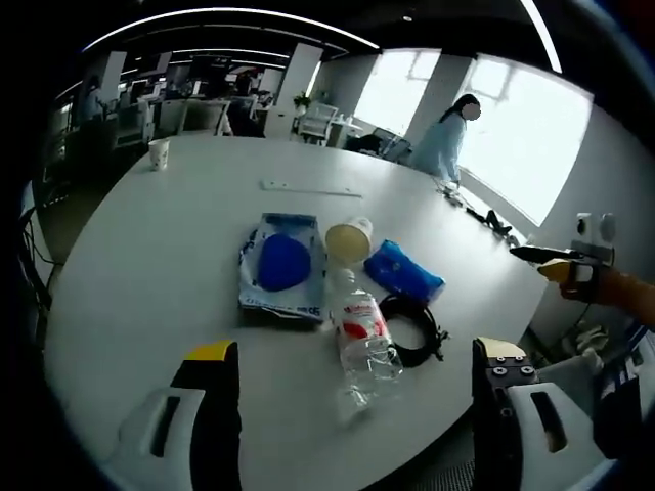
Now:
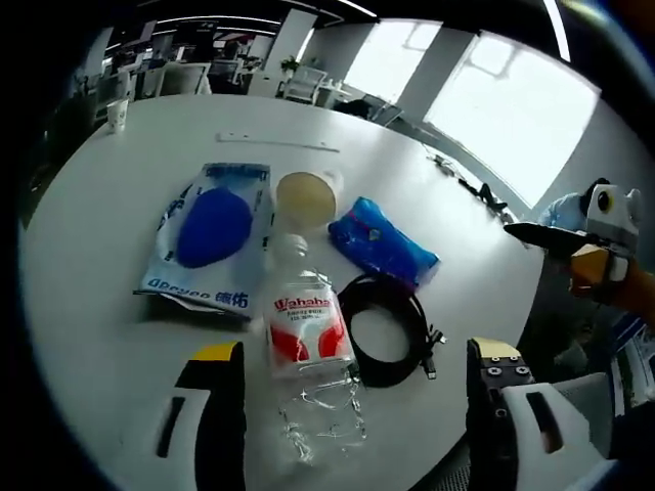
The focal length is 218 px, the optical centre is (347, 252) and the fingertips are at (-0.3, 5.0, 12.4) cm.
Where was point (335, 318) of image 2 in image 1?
[379, 316]
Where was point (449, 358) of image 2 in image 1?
[455, 352]
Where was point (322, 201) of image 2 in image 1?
[360, 245]
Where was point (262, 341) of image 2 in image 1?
[329, 336]
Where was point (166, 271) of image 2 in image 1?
[255, 293]
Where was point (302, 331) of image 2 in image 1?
[363, 322]
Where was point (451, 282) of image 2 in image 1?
[456, 297]
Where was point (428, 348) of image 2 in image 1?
[438, 341]
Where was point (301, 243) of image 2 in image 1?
[351, 274]
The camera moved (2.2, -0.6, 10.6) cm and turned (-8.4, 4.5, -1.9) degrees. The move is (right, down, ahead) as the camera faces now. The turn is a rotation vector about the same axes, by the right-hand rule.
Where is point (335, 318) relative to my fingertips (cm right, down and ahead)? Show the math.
In image 1: (379, 316)
Lens distortion: small
Without the rotation = (379, 316) rotated by (8.4, -4.5, 1.9) degrees = (359, 283)
Disparity in y = 283 - 318 = -35 px
Pixels from centre = 283 - 252 = 31 px
Depth = (focal length × move down - pixels from centre × move ahead) / disparity = (218 × (-0.6) - 31 × 10.6) / (-35) = (-130.8 - 328.6) / (-35) = -459.4 / (-35) = 13.1 cm
Right of the camera ≈ -0.8 cm
Down from the camera ≈ 4.1 cm
From the fingertips = (right, down, depth) - fingertips = (-0.8, 4.1, 13.1) - (-0.3, 5.0, 12.4) = (-0.5, -0.9, 0.7) cm
If I closed now, would that point be between the fingertips? maybe
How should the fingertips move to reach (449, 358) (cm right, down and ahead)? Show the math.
In image 1: (455, 352)
Lens distortion: too large to triangulate
Depth ≈ 21.0 cm
Right of the camera ≈ 11.8 cm
Down from the camera ≈ 12.2 cm
From the fingertips = (right, down, depth) - fingertips = (11.8, 12.2, 21.0) - (-0.3, 5.0, 12.4) = (12.1, 7.2, 8.6) cm
If I closed now, would that point be between the fingertips? no
